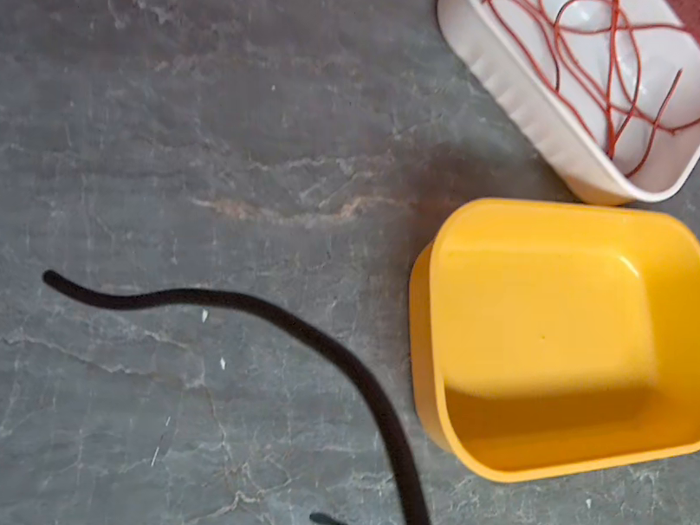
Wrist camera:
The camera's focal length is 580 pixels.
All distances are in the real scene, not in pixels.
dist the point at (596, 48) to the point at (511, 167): 14.5 centimeters
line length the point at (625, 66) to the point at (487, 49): 16.7 centimeters
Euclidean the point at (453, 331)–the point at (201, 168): 19.6 centimeters
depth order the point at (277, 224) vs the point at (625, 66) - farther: the point at (625, 66)
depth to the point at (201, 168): 38.6 centimeters
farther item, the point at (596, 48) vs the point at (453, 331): the point at (596, 48)
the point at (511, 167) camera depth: 45.8 centimeters
